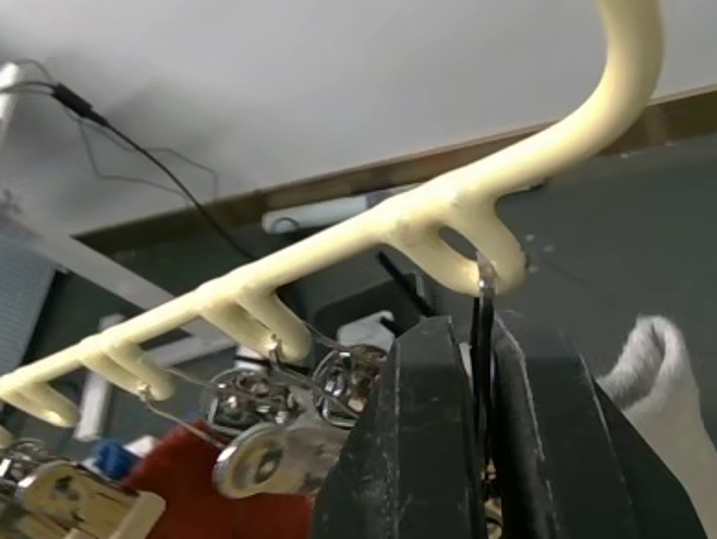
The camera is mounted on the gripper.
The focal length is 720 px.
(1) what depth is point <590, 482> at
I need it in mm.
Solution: 63 mm
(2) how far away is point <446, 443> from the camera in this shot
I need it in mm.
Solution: 69 mm
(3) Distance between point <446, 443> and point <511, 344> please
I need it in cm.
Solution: 2.0 cm
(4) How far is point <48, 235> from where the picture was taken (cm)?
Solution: 110.5 cm
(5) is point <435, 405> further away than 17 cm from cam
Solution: no
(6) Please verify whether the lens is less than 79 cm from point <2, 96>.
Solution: no
